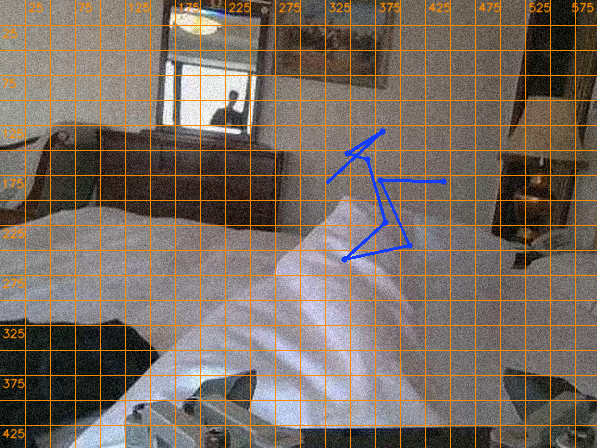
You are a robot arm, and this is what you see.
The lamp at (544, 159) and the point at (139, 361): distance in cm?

It comes to 223 cm.

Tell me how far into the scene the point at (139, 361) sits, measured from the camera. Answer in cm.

Somewhere near 78 cm.

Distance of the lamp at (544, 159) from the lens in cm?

The depth is 247 cm.

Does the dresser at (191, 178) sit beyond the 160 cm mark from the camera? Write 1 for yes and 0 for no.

1

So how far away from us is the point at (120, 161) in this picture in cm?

Estimated at 350 cm.

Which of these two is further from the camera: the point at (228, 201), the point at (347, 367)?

The point at (228, 201) is further away.

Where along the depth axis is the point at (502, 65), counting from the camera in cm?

371 cm, roughly.

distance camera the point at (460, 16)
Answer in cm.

Looks like 369 cm.

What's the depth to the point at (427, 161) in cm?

I'd say 384 cm.

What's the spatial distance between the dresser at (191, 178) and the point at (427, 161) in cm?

Roughly 162 cm.

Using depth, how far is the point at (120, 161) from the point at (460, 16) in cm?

About 242 cm apart.

